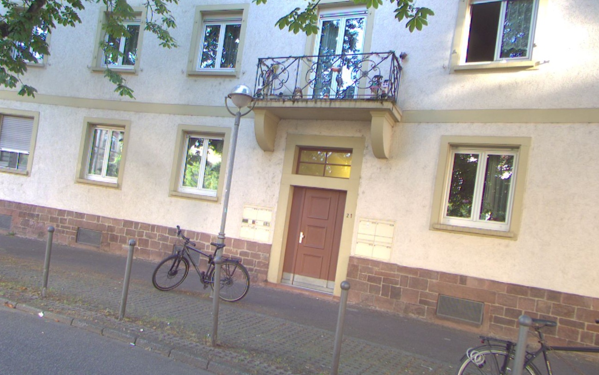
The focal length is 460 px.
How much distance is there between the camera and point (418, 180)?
9515 millimetres

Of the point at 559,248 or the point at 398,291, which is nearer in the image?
the point at 559,248

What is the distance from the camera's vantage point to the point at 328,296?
9.87 meters

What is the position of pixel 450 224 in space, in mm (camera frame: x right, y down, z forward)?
(2924, 721, 9318)

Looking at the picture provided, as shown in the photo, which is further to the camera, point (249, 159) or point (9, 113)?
point (9, 113)

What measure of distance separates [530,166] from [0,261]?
10.1 metres

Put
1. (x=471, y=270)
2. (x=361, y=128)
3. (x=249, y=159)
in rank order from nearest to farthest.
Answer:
(x=471, y=270) < (x=361, y=128) < (x=249, y=159)

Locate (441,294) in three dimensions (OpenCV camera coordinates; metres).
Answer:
(2.67, 1.97, 8.95)

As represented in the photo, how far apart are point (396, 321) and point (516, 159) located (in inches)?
143

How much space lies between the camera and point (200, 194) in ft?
37.6

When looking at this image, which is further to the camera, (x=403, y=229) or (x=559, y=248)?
(x=403, y=229)

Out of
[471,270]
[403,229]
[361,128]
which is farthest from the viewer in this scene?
[361,128]

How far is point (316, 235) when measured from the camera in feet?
34.3

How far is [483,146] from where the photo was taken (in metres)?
9.15

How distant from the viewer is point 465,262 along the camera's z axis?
8.92 metres

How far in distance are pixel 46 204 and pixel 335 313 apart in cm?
885

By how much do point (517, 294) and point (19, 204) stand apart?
12.5 metres

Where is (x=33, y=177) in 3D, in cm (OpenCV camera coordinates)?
(-760, -29, 1238)

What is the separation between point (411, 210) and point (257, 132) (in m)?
3.66

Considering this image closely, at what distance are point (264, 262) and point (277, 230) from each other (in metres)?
0.77

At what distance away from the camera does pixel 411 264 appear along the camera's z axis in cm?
932

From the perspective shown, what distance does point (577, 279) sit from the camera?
8.13 meters

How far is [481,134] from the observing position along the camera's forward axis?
9.14 metres
